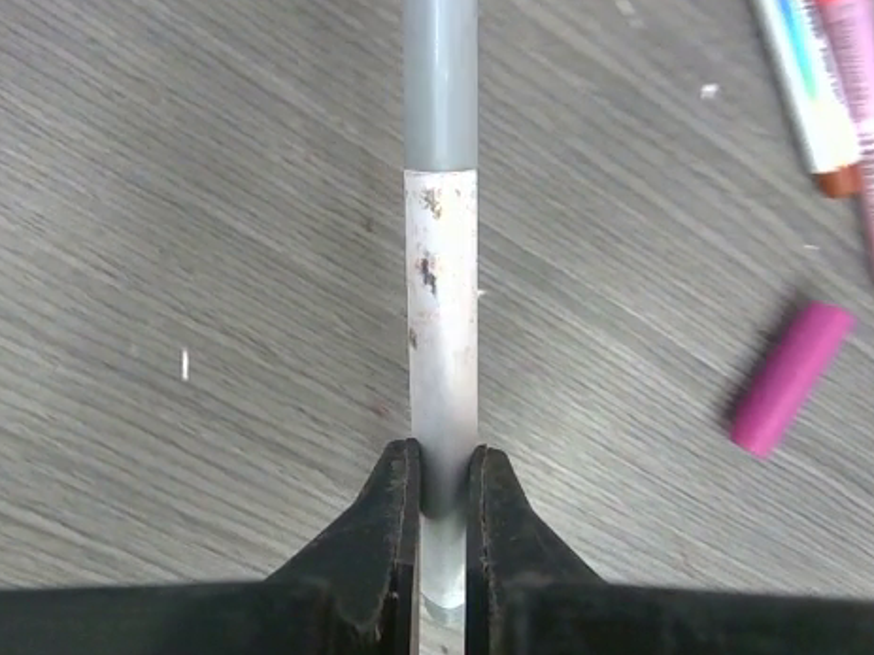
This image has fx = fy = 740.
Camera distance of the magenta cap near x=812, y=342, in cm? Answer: 18.3 cm or so.
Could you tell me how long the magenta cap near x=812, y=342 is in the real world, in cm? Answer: Best guess, 4.1 cm.
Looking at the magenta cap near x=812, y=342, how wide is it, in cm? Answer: My estimate is 1.2 cm.
